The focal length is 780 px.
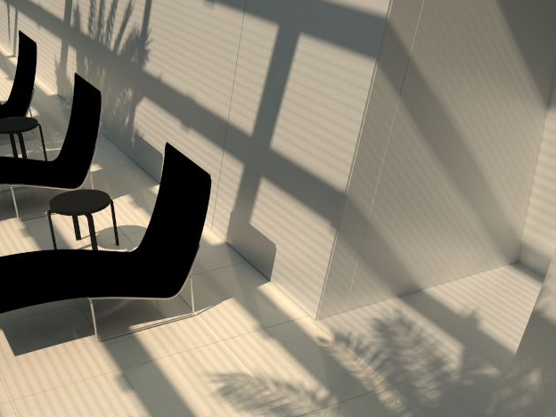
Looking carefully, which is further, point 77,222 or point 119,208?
point 119,208

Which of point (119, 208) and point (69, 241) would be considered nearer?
point (69, 241)

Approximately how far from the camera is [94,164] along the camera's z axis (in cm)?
973

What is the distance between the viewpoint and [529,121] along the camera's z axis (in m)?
6.64

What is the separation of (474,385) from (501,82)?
2.35m

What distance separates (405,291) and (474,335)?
2.62 ft

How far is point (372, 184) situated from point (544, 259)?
6.28ft

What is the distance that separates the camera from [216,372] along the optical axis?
18.4 feet

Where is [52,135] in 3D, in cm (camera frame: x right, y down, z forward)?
(-300, -94, 1075)

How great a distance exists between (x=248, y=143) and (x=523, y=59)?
2.37 m

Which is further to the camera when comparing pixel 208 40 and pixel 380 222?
pixel 208 40

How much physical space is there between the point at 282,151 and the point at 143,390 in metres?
2.42

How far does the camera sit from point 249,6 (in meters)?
7.30

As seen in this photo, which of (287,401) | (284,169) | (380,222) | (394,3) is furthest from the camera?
(284,169)

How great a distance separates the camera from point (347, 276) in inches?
247

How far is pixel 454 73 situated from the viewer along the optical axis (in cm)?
610

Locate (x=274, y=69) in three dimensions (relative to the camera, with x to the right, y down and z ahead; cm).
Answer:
(-3, -111, 691)

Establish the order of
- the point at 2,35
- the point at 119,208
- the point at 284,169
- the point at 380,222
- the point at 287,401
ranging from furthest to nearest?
1. the point at 2,35
2. the point at 119,208
3. the point at 284,169
4. the point at 380,222
5. the point at 287,401

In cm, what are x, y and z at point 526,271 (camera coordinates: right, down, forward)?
(221, 56, 704)

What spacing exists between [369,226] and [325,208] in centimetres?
37

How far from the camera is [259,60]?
713cm

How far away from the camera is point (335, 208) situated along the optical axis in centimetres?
609

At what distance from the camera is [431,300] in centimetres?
657
